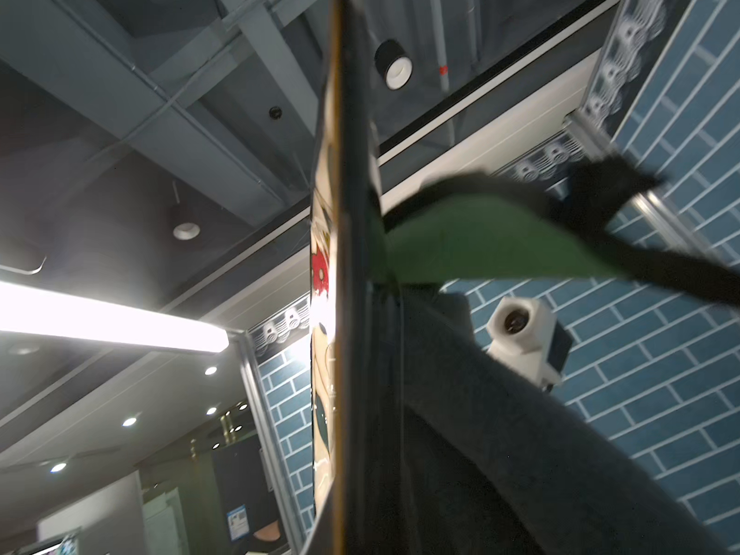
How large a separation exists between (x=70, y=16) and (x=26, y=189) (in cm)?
95.6

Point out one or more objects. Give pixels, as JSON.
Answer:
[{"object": "plate", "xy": [354, 288]}]

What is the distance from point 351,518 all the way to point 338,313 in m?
0.038

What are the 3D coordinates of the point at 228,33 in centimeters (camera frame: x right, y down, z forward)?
(-60.5, -96.6, 135.8)

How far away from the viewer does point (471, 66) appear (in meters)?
1.819

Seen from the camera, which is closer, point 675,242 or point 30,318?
point 30,318

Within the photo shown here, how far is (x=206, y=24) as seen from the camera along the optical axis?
52.53 inches

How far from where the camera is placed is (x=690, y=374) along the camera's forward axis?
1.866 ft

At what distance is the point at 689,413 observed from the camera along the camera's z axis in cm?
55.5

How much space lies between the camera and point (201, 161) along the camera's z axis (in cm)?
172.7

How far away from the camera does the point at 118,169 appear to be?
1.687m

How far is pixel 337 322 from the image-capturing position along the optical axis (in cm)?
6.4

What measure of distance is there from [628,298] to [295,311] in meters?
0.737

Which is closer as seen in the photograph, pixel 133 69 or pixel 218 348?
pixel 218 348

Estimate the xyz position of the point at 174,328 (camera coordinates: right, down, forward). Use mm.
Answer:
(-415, 101, 657)

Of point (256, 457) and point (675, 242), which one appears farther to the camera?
point (256, 457)

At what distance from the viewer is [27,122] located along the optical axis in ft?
4.771

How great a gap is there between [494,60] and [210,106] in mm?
1616
